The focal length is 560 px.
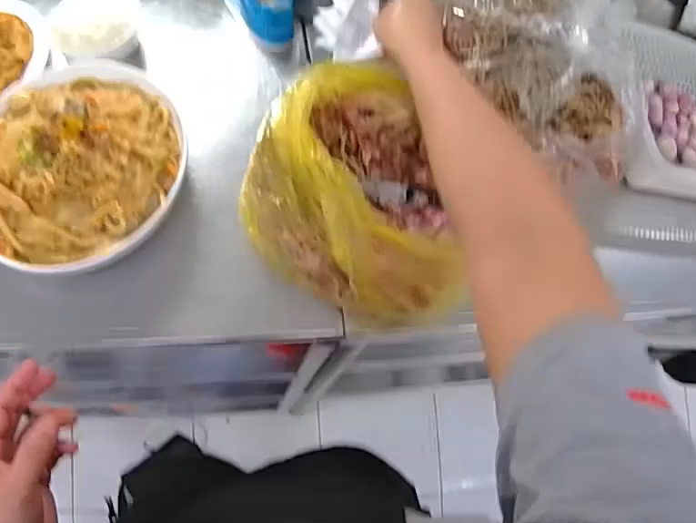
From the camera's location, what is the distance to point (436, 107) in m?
0.395

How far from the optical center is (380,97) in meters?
0.481

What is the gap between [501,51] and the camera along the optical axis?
46.0 centimetres

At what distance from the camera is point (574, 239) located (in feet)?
0.949

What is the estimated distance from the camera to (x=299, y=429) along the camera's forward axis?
1.324 meters

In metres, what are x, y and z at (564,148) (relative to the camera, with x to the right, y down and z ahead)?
(0.214, -0.109, 0.510)

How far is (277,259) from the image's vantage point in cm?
48.3

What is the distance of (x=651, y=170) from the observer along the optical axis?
571 millimetres

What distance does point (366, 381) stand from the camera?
46.15 inches

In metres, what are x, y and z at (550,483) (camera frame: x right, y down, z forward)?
(0.084, 0.084, 0.199)

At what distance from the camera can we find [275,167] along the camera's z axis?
45.5 centimetres

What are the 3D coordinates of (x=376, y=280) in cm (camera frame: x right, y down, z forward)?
(2.3, 1.5, 45.5)
